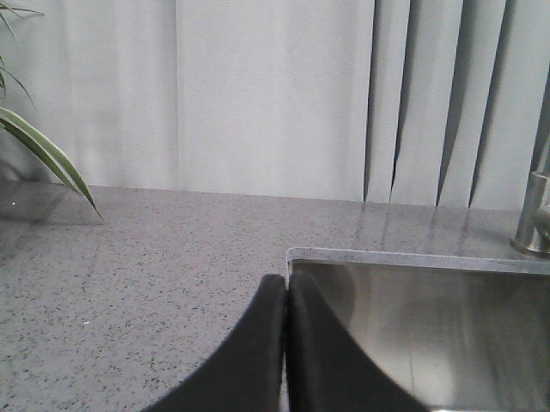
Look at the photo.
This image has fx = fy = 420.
1. Tell me how far into the scene the point at (322, 175) sits, measured from the camera. No need to be exact. Say it as you would aloud.
Sixty-two centimetres.
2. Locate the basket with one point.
Not in frame.
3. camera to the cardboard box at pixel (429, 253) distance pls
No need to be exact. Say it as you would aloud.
Cardboard box not visible.
4. Find the grey counter and give the pixel.
(130, 275)
5. Could you tell me how far apart the point at (119, 87) and the point at (472, 287) really are? No need to be exact. Say it as you would aloud.
Fifty-two centimetres.
